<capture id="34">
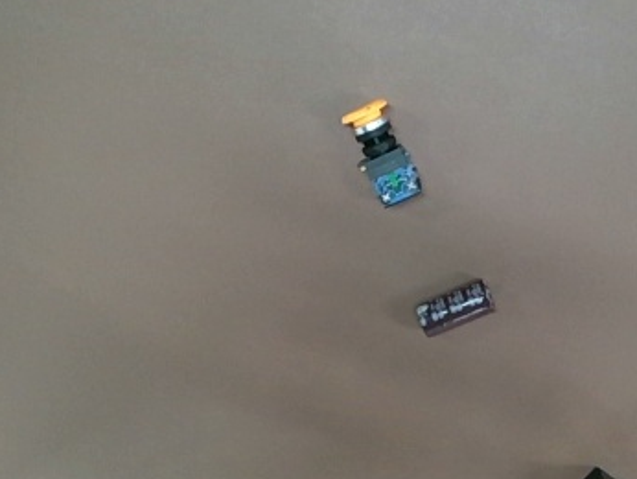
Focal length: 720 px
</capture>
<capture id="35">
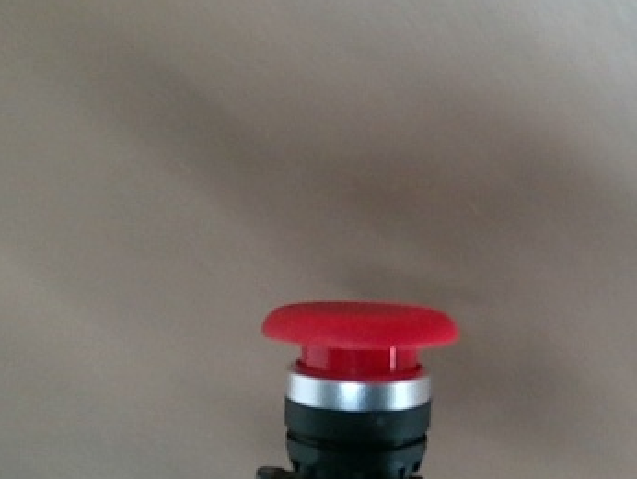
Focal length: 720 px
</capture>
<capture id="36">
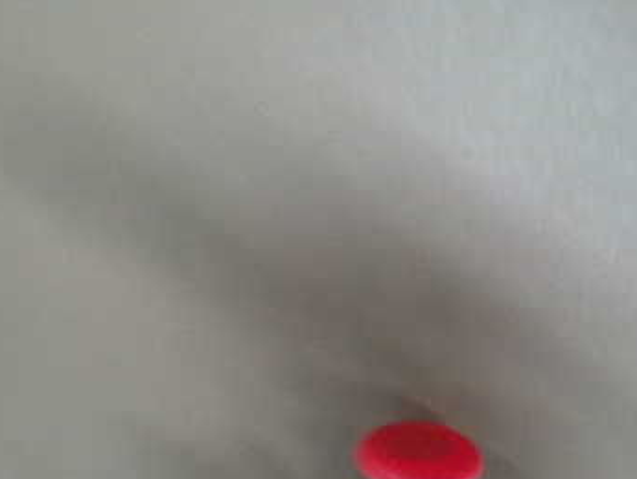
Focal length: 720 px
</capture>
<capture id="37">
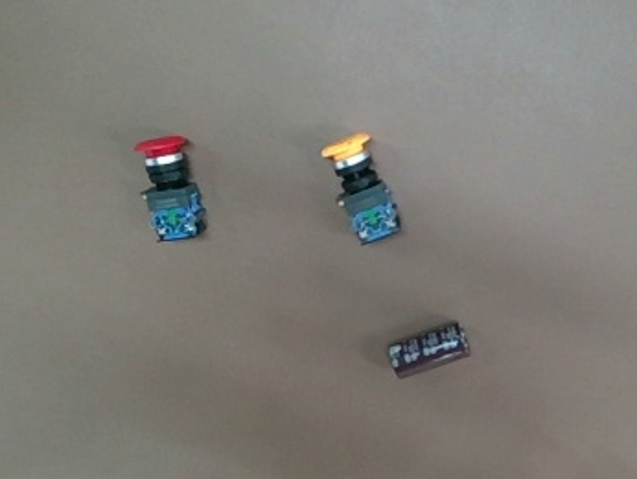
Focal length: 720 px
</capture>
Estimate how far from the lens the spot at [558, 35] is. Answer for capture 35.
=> approx. 176 millimeters
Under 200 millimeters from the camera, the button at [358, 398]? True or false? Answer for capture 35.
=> true
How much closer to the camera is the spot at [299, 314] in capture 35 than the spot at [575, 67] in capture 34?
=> 399 millimeters
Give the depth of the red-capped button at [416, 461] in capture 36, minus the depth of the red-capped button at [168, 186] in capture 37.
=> -357 millimeters
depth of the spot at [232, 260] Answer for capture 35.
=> approx. 215 millimeters
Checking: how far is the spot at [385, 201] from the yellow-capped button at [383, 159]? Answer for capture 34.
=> approx. 34 millimeters
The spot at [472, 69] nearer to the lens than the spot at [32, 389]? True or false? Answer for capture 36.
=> true
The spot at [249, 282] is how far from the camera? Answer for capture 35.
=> approx. 216 millimeters
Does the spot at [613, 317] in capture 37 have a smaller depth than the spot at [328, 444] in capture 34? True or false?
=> true
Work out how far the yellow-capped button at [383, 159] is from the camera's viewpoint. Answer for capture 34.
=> approx. 558 millimeters
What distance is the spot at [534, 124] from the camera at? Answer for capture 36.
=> approx. 216 millimeters
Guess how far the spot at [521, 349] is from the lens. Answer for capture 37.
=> approx. 571 millimeters
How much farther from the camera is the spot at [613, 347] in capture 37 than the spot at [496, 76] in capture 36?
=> 341 millimeters
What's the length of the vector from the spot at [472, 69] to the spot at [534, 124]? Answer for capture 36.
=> approx. 26 millimeters
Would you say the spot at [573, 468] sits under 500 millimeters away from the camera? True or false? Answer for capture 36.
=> true
